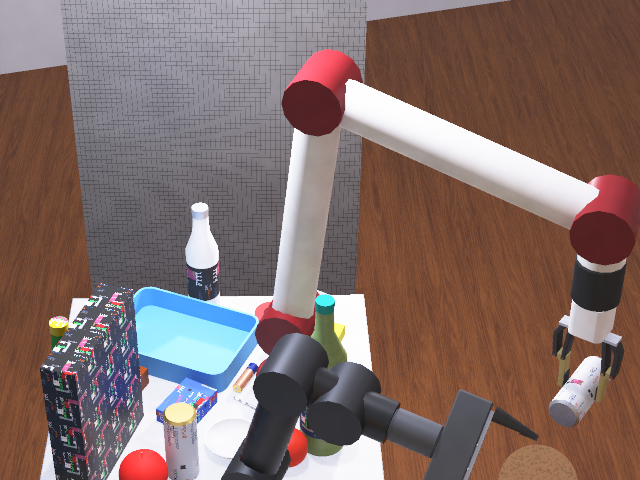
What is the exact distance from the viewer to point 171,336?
7.876 feet

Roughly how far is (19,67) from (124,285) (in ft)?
8.08

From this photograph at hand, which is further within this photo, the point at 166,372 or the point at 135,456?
the point at 166,372

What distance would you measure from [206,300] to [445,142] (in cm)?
72.0

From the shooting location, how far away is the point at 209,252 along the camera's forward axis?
2372 millimetres

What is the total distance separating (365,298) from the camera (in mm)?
3957

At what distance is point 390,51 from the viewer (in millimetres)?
5259

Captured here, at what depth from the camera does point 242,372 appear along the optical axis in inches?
91.65

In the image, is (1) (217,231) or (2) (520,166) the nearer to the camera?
(2) (520,166)

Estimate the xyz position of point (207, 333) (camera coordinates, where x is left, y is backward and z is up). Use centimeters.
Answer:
(20.8, -240.9, -17.3)

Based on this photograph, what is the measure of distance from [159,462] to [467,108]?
3072mm

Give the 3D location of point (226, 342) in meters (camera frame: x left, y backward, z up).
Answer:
(0.171, -2.389, -0.188)

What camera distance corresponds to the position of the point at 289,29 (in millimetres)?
2501

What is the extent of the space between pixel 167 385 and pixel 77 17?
0.72 m

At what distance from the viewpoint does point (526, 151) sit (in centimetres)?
465.6

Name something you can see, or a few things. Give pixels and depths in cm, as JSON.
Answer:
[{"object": "battery", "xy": [245, 377], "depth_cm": 229.1}, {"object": "box", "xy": [94, 387], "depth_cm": 198.7}]

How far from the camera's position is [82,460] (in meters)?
2.01

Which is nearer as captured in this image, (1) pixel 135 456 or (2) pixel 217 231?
(1) pixel 135 456
